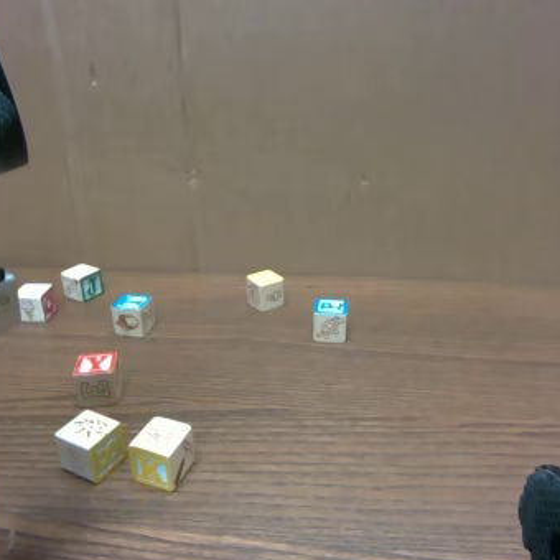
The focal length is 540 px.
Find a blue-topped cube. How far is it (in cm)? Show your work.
Position in the image: (134, 305)
Endpoints: (112, 315), (154, 315)
Apparent size = 154 - 112 = 42 px
Real size ≈ 3.8 cm
Depth = focal length × real size / apparent size = 540 × 3.8 / 42 = 48.9 cm
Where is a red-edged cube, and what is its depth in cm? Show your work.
Position in the image: (98, 378)
Endpoints: (98, 353), (98, 404)
Apparent size = 404 - 353 = 51 px
Real size ≈ 3.9 cm
Depth = focal length × real size / apparent size = 540 × 3.9 / 51 = 41.3 cm
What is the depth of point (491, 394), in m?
0.417
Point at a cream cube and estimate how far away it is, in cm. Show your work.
Position in the image: (91, 437)
Endpoints: (67, 468), (114, 420)
Apparent size = √((114 - 67)² + (468 - 420)²) = 67 px
Real size ≈ 4.3 cm
Depth = focal length × real size / apparent size = 540 × 4.3 / 67 = 34.7 cm
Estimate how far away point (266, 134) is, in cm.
57.2
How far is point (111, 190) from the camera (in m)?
0.626
